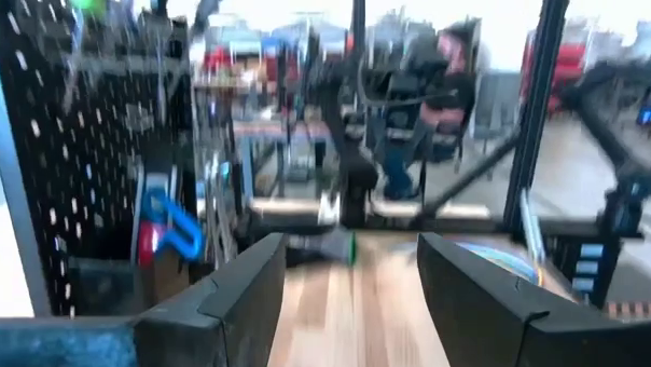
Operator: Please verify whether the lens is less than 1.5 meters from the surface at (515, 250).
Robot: yep
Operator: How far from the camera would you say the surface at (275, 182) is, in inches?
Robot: The surface at (275, 182) is at a depth of 123.1 inches.
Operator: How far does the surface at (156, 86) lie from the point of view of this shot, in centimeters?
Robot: The distance between the lens and the surface at (156, 86) is 42.6 centimeters.
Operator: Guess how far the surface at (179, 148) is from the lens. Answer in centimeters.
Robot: The depth of the surface at (179, 148) is 37.1 centimeters.
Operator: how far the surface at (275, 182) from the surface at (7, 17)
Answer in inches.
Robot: The Euclidean distance from the surface at (275, 182) to the surface at (7, 17) measures 114.1 inches.
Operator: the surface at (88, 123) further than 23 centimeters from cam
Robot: yep
